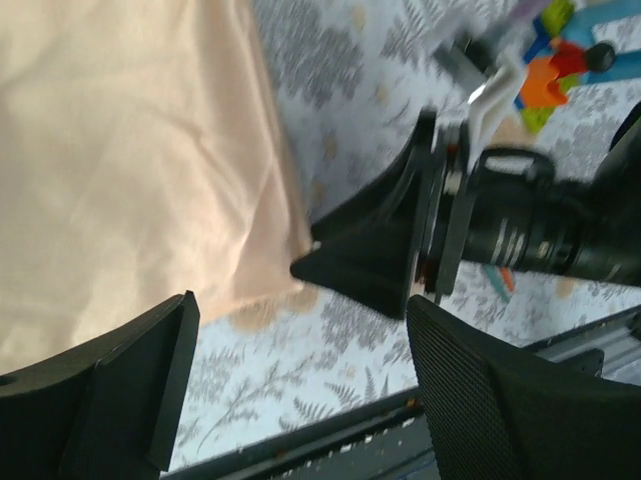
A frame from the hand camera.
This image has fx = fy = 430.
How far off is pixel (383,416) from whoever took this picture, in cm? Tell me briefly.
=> 40.7 centimeters.
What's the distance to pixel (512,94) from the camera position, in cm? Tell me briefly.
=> Estimated at 20.4 centimeters.
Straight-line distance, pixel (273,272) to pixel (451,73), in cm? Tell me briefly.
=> Around 17.7 centimeters.
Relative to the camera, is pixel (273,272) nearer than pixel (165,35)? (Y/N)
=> N
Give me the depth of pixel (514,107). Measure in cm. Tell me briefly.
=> Approximately 42.5 centimeters.
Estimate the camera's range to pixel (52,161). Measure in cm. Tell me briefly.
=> Estimated at 23.3 centimeters.
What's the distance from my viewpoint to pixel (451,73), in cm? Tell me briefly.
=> Maybe 20.5 centimeters.
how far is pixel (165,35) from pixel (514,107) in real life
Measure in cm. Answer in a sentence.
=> It comes to 32.9 centimeters.
